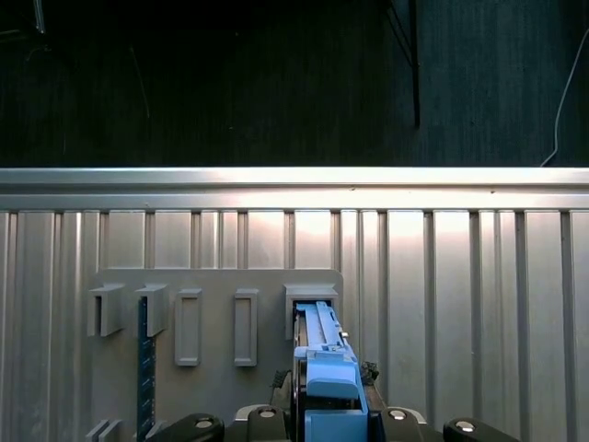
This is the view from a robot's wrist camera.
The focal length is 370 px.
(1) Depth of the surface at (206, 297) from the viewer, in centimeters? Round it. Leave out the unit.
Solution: 30
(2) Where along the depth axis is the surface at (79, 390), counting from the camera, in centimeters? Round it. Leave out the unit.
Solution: 30
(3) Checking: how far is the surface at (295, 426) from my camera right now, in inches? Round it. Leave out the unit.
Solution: 5
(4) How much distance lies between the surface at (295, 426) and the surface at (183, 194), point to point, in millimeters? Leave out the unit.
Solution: 227
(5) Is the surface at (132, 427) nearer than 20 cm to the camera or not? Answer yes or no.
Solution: no
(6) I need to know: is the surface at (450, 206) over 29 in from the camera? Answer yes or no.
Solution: no
